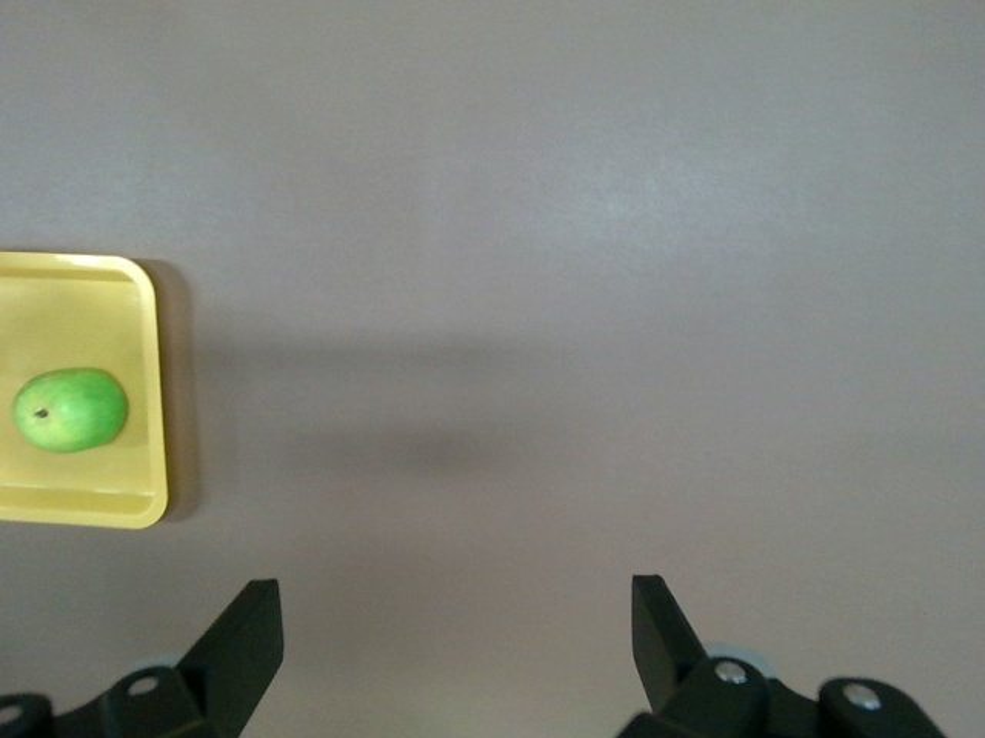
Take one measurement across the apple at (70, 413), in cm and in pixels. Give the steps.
Physical span ~ 7.4 cm
Opposite edges: (64, 370), (76, 451)
Apparent span = sqrt((76 - 64)**2 + (451 - 370)**2) = 82 px
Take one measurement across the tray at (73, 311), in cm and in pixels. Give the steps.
Physical span ~ 26.3 cm
Opposite edges: (83, 255), (83, 525)
Apparent span = 525 - 255 = 270 px
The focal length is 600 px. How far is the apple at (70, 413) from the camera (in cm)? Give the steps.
Distance from the camera = focal length * physical span / apparent span = 600 * 7.4 / 82 = 54.1 cm
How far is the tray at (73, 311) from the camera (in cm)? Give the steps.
Distance from the camera = focal length * physical span / apparent span = 600 * 26.3 / 270 = 58.4 cm
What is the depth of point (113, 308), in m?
0.569
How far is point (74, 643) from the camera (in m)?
0.642
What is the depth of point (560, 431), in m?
0.555
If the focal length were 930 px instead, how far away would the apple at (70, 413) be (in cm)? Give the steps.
Distance from the camera = focal length * physical span / apparent span = 930 * 7.4 / 82 = 83.9 cm
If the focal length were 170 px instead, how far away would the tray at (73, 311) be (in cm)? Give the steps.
Distance from the camera = focal length * physical span / apparent span = 170 * 26.3 / 270 = 16.6 cm
